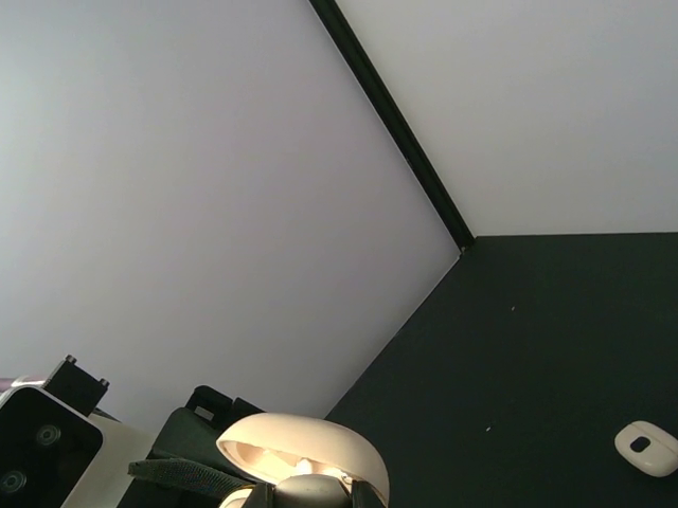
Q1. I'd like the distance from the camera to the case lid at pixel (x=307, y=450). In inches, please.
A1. 4.6

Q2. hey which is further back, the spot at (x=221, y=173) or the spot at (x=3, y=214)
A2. spot at (x=221, y=173)

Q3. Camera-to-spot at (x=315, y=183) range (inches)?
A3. 32.9

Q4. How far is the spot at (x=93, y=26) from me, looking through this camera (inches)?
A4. 24.9

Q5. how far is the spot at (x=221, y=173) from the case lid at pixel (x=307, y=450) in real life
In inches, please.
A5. 26.6

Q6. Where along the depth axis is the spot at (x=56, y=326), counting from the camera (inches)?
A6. 24.2

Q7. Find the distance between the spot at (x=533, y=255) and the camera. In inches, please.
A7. 33.3

